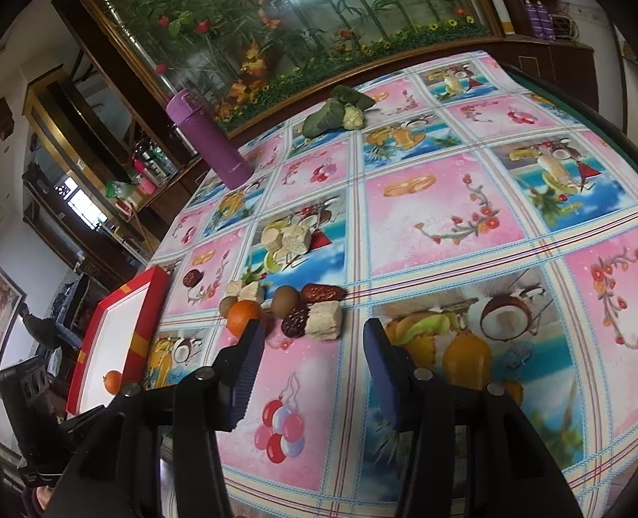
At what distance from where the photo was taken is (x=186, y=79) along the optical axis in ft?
3.497

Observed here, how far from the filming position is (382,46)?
87.7 cm

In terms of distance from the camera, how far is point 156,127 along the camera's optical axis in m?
1.262

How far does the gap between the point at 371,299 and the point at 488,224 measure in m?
0.108

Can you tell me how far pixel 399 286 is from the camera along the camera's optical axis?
0.171 m

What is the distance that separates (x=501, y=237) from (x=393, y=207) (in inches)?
4.00

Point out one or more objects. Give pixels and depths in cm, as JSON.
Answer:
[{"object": "dark dried fruit", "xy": [295, 323], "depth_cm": 17.8}, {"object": "red date", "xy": [322, 293], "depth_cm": 18.2}, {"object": "kiwi", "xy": [285, 300], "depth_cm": 18.7}, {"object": "beige cube", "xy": [324, 320], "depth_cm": 15.7}]

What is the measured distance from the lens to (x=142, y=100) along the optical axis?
114.3cm

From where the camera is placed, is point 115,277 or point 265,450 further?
point 115,277

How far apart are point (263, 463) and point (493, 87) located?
0.576 m

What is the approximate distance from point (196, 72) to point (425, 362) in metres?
1.621

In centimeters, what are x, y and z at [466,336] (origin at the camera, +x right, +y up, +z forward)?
(8.5, -4.4, 12.5)

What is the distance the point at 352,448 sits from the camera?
0.113 metres

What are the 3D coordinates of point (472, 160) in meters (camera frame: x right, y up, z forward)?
(0.154, 0.099, 0.210)

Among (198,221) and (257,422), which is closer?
(257,422)

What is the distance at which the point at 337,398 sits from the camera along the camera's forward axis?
139 millimetres

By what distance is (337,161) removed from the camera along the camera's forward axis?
13.16 inches

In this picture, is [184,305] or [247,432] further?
[184,305]
